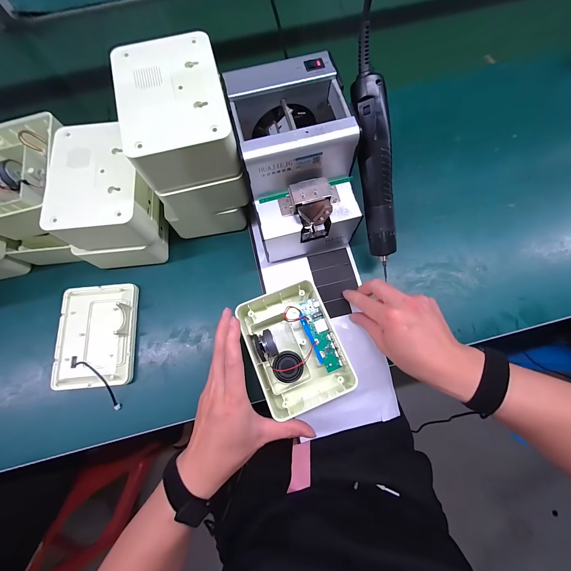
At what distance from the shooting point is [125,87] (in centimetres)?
25.2

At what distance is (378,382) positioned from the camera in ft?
1.101

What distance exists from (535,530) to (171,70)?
4.693ft

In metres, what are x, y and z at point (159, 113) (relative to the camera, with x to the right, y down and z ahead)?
(-0.121, -0.164, 0.246)

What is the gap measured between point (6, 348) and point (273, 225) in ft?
1.305

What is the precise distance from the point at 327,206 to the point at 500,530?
1255 mm

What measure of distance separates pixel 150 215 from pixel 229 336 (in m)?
0.182

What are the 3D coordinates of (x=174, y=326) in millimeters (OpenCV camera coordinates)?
(-156, 57, 358)

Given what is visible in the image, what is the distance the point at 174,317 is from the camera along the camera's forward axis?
0.362 meters

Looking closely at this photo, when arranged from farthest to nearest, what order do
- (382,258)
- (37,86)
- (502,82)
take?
(37,86) → (502,82) → (382,258)

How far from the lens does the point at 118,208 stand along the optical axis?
0.928ft

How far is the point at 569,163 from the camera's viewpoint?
0.411 metres

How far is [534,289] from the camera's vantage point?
0.363 meters

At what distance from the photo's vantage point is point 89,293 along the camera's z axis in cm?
36.4

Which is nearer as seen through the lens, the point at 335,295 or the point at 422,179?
the point at 335,295

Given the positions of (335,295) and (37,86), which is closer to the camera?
(335,295)

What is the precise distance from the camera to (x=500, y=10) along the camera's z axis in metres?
0.574

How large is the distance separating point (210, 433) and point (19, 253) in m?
0.363

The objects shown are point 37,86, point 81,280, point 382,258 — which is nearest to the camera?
point 382,258

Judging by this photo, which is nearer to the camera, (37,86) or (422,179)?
(422,179)

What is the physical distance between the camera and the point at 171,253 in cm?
39.0

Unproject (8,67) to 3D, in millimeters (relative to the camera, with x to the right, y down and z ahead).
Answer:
(-656, -514, 613)

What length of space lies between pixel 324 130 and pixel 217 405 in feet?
1.002
